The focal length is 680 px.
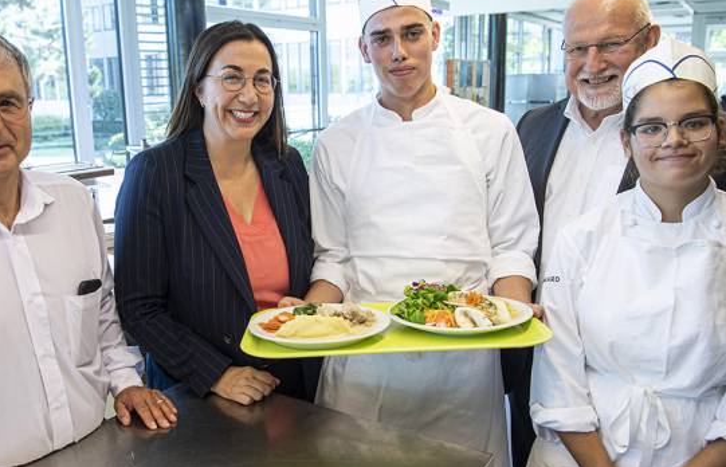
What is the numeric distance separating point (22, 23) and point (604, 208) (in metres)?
4.48

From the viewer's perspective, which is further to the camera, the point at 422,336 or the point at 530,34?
the point at 530,34

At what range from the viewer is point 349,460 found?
1.29 m

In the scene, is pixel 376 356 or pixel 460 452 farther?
pixel 376 356

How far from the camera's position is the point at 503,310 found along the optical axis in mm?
1559

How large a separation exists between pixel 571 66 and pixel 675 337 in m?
0.97

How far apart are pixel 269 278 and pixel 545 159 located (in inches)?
38.2

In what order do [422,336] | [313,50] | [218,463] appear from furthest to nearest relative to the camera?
[313,50] → [422,336] → [218,463]

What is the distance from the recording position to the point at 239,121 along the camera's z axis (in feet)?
5.65

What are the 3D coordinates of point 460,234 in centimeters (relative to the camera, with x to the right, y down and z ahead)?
(27, 0, 189)

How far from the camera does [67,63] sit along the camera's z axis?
5.04 meters

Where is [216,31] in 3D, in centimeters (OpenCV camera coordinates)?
(-38, -52, 173)

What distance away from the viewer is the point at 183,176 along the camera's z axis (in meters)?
1.70

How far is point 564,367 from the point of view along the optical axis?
1562mm

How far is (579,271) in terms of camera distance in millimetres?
1576

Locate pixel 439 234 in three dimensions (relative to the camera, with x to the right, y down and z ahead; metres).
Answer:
(0.21, 0.00, 1.88)

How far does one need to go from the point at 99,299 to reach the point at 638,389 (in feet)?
3.92

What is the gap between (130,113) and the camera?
5642mm

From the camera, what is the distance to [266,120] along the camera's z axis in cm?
182

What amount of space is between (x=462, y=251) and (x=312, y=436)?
732 millimetres

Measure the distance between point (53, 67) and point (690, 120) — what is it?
187 inches

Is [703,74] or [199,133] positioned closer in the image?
[703,74]

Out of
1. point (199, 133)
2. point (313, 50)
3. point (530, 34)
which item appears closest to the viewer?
point (199, 133)
